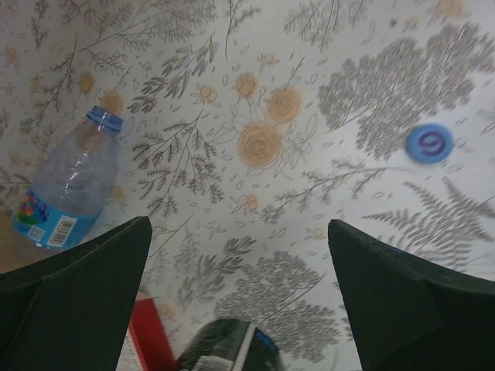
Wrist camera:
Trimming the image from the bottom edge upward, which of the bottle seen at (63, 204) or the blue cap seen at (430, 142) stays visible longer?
The blue cap
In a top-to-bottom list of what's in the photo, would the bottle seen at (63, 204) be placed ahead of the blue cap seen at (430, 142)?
No
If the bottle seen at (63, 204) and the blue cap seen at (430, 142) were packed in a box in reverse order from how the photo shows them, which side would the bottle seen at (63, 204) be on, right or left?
Right
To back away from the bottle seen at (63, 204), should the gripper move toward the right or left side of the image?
Right
